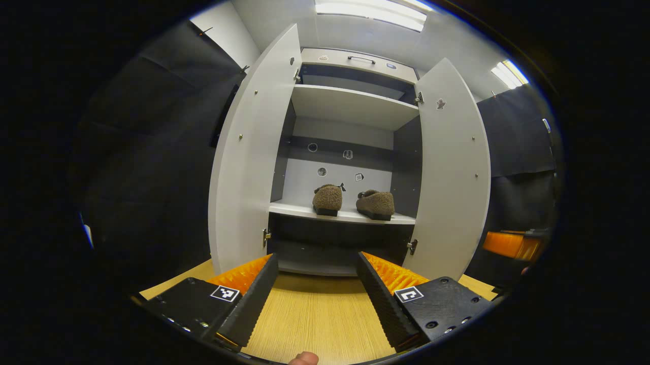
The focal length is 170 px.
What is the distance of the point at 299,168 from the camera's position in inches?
28.17

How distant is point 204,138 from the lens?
743 millimetres

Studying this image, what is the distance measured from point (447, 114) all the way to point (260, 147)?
500 mm

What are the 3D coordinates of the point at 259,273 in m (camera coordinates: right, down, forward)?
(-0.050, 0.079, 0.101)

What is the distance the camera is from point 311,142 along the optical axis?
0.710 m

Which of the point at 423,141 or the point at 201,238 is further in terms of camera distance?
the point at 201,238

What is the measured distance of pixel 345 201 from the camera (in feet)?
2.400

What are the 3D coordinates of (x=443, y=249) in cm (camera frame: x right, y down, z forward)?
(29.8, 18.3, 29.2)

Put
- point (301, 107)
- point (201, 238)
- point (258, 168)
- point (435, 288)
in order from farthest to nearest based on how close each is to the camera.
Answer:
point (201, 238) → point (301, 107) → point (258, 168) → point (435, 288)

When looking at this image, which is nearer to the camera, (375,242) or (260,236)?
(260,236)

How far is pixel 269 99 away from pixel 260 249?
0.410 metres

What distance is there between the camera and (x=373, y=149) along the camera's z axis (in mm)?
720

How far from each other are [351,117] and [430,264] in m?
0.698

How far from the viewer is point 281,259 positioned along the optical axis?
453 millimetres

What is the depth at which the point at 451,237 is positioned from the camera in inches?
10.93

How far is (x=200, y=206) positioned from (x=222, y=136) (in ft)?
2.809

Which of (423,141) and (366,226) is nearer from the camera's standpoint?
(423,141)

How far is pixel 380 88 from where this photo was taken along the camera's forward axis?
0.579m

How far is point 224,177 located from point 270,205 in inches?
10.93

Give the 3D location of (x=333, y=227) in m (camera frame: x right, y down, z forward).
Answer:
(0.045, 0.210, 0.667)

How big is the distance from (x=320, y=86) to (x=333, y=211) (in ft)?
1.548

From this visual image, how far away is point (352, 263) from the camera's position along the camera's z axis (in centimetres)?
47.5

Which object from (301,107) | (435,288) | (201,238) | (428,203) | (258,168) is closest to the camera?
(435,288)
